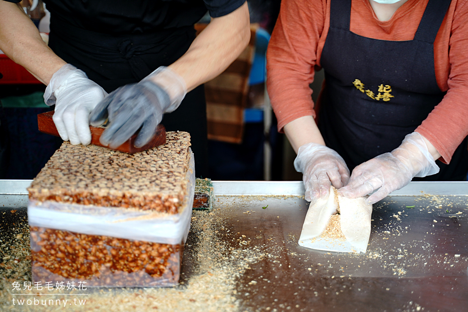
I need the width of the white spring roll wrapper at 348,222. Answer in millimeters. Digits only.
154

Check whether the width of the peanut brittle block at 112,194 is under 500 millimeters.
Yes

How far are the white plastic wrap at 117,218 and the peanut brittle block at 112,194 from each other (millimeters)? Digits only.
47

